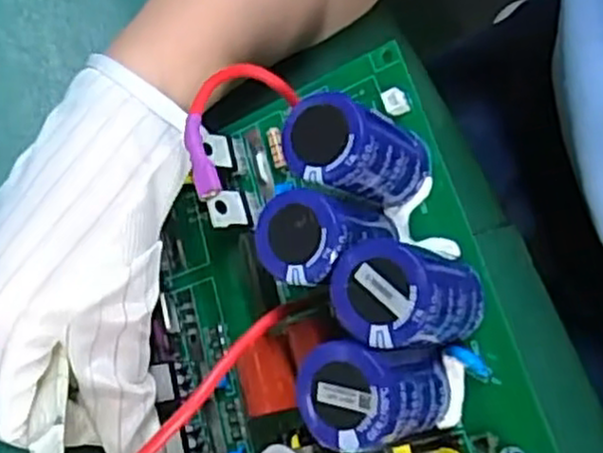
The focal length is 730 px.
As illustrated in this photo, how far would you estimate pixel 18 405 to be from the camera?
0.248 metres

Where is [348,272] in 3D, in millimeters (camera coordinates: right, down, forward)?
(13, 13, 222)

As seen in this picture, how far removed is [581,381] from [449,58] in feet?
0.741

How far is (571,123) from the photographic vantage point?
1.177 ft

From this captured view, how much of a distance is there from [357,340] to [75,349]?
0.327ft

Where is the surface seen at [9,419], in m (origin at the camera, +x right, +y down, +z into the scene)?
(-0.101, 0.067, 0.250)

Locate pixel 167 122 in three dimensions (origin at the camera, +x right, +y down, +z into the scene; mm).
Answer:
(-47, -36, 251)

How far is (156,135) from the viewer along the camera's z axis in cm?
25.1

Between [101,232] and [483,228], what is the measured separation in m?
0.193

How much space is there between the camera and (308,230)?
9.00 inches

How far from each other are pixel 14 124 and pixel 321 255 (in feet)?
0.614

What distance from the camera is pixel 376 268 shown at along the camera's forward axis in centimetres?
21.8

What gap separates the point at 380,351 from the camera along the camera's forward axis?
21.8 centimetres

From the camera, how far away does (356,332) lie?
220mm

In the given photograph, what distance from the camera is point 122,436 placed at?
0.273 meters

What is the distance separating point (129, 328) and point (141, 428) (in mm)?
42

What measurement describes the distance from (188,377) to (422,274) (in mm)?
133
